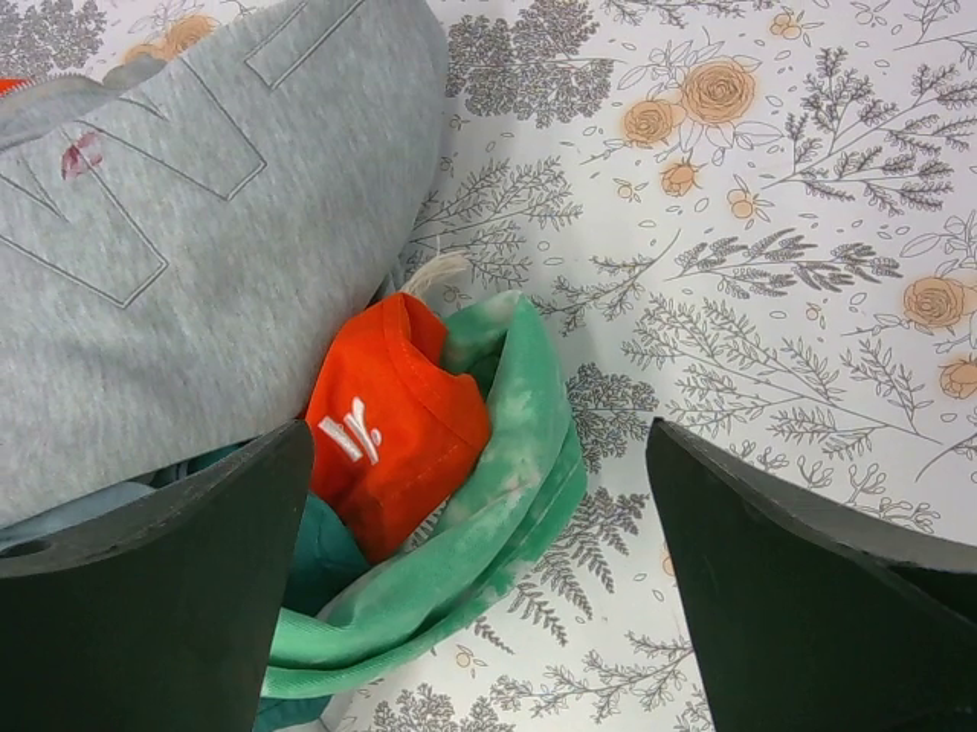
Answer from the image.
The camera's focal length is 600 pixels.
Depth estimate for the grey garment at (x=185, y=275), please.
23.9 centimetres.
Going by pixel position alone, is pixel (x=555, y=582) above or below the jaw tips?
Below.
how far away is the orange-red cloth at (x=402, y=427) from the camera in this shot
24.3 centimetres.
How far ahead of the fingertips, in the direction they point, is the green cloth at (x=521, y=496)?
3.4 centimetres.
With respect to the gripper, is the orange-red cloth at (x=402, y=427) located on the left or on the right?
Left.
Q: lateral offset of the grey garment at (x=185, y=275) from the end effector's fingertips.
Left 11.8 centimetres.
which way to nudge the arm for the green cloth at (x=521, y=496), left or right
Right.
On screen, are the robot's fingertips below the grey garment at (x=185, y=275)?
Yes.
